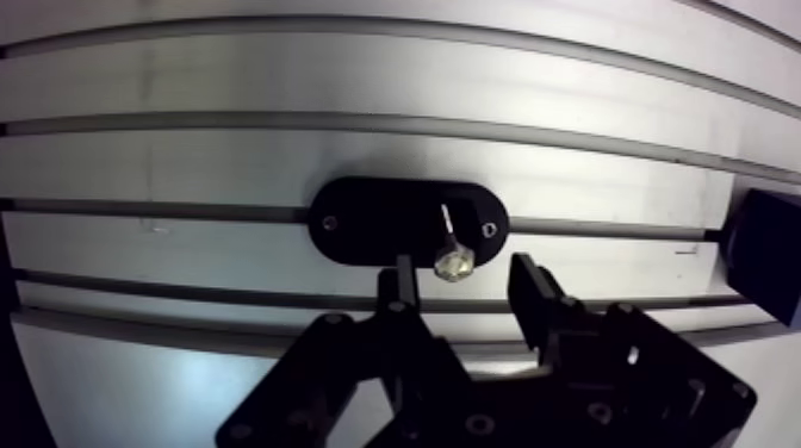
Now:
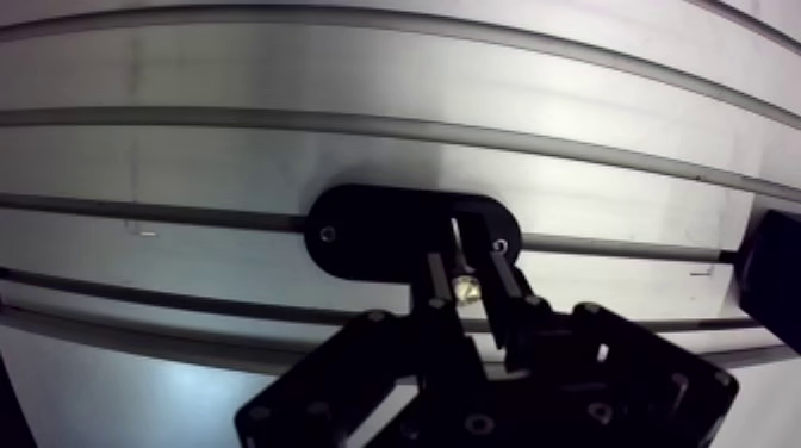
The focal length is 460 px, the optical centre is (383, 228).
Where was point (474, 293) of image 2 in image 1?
[465, 269]
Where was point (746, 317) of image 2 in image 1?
[735, 295]
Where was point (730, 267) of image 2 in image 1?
[715, 245]
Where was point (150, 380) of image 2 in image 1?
[164, 369]
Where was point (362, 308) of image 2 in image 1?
[363, 292]
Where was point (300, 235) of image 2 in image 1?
[304, 225]
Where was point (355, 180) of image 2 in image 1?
[353, 173]
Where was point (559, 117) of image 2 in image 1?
[539, 108]
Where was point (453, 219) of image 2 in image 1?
[443, 205]
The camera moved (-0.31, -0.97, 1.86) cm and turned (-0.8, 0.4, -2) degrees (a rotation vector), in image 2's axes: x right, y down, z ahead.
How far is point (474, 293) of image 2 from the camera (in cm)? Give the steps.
Match in image 1: (465, 269)
Lens distortion: small
With the camera's turn undone = (465, 269) rotated by (0.8, -0.4, 2) degrees = (460, 265)
Parallax in y = 265 - 293 = -28 px
Pixels from centre = 265 - 228 = 37 px
Depth = (focal length * move down - pixels from centre * move ahead) / parallax = (460 * (-0.97) - 37 * 1.86) / (-28) = (-446.2 - 68.82) / (-28) = -515.02 / (-28) = 18.4 cm
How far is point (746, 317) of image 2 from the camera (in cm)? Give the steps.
Match in image 1: (735, 295)
Lens distortion: too large to triangulate
Depth ≈ 25.6 cm
